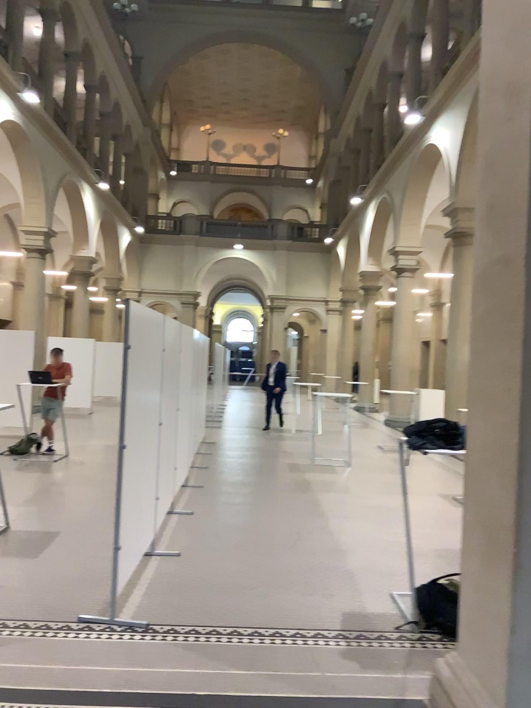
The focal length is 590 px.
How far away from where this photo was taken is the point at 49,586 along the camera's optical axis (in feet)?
13.0

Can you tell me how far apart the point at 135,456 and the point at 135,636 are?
1.13 meters

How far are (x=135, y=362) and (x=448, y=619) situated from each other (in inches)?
97.3

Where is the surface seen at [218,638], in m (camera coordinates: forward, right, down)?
(3.33, -0.26, 1.65)

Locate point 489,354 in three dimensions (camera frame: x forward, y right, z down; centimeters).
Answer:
(252, 96, 3)

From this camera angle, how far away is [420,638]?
133 inches

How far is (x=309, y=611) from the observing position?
372 cm

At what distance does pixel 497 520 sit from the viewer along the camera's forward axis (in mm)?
2373

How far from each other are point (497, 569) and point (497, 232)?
4.55ft

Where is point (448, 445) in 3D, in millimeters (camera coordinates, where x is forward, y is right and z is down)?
(3576, 1114, 601)

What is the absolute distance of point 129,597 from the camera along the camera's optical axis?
3846 mm

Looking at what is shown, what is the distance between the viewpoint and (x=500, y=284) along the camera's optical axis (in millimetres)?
2465

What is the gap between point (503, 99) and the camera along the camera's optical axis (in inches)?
101

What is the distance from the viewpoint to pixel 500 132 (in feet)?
8.34

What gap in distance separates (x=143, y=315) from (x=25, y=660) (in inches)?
81.7

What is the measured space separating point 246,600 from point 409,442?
1491 millimetres

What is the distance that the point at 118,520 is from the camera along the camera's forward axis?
362 cm
